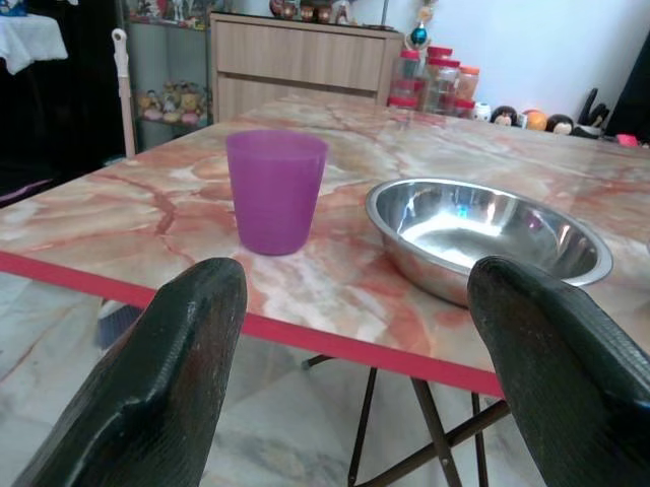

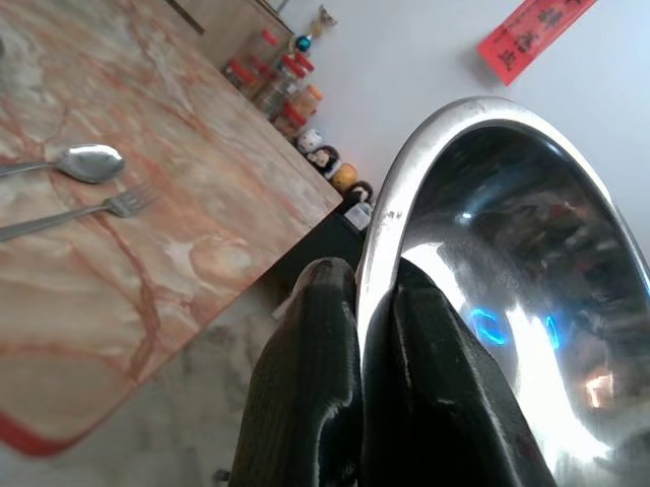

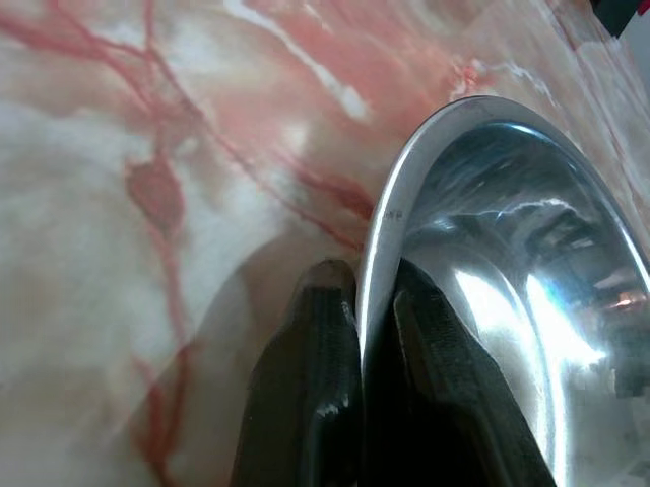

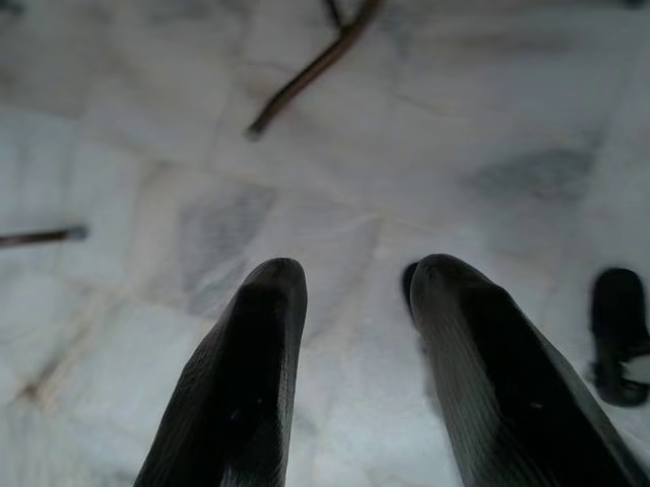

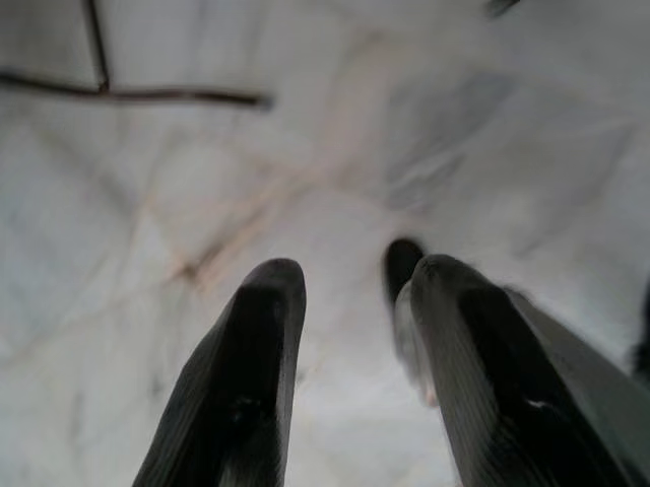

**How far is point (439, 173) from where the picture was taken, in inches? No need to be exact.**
24

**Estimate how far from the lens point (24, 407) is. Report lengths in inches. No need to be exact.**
32

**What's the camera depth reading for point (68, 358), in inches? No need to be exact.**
31

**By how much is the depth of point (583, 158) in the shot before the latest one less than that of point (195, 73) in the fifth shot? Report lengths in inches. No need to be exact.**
4

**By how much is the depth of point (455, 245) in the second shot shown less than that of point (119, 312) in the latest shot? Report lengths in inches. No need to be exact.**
23

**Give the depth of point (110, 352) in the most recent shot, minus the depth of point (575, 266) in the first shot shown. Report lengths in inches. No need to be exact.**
18

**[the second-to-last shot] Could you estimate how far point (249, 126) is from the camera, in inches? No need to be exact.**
30

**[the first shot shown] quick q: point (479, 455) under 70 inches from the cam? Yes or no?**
yes

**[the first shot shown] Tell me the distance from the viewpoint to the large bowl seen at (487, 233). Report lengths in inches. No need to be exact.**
14

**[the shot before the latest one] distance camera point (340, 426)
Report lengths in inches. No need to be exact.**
26

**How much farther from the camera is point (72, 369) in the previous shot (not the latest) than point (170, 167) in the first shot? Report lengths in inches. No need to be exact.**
12

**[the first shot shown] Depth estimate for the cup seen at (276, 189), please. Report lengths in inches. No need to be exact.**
11

